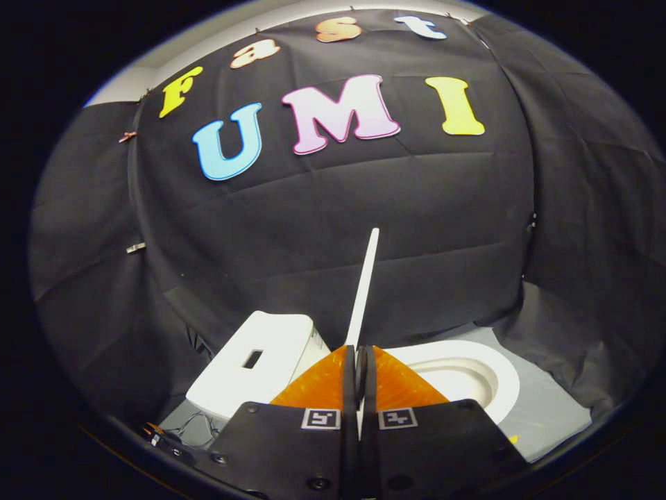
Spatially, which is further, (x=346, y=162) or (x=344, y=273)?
(x=344, y=273)

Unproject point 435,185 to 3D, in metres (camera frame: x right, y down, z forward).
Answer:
(0.353, -0.266, 0.696)

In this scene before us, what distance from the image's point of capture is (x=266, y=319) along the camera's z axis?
630 mm

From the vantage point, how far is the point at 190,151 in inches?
28.90

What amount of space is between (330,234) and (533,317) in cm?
117.4

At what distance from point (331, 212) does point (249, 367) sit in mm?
624

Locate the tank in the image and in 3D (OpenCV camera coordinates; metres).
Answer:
(258,361), at (-0.183, 0.292, 0.437)

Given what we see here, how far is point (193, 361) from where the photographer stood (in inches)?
42.08

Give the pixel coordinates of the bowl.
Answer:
[490, 378]

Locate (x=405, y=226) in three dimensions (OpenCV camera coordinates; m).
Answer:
(0.262, -0.101, 0.780)

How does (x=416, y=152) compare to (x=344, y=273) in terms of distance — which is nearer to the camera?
(x=416, y=152)

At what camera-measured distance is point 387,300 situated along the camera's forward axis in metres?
0.93

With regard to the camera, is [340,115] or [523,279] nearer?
[340,115]

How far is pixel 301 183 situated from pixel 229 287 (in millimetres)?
659

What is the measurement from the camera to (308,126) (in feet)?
2.19

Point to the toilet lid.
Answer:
(363,285)

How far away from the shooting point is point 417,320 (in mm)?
974

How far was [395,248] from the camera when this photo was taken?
0.82m

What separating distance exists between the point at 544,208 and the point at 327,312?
1118mm

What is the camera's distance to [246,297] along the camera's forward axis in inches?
40.07
